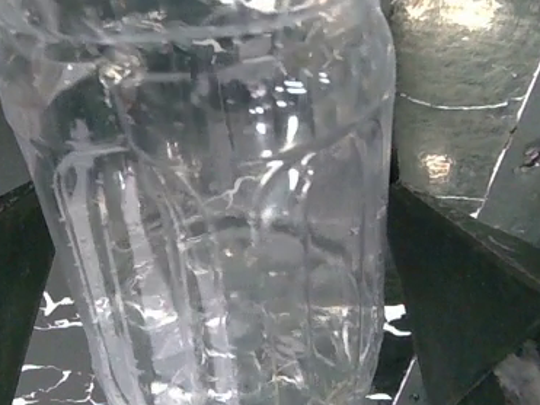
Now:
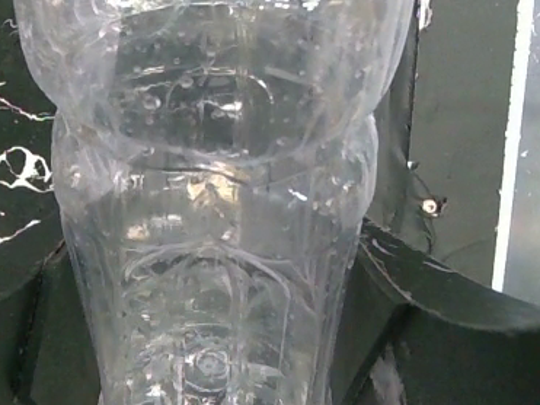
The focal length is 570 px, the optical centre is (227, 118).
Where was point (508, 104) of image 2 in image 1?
out of view
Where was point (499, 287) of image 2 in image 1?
out of view
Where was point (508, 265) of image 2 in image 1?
out of view
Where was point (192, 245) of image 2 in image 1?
moved
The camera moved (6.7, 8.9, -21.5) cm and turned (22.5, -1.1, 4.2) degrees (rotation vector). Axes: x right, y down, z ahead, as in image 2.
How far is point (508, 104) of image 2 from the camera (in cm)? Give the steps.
Same point in image 1: out of view, so can't triangulate
Depth ≈ 34.4 cm
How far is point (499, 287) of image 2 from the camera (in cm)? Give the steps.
Same point in image 1: out of view, so can't triangulate
Depth ≈ 36.0 cm
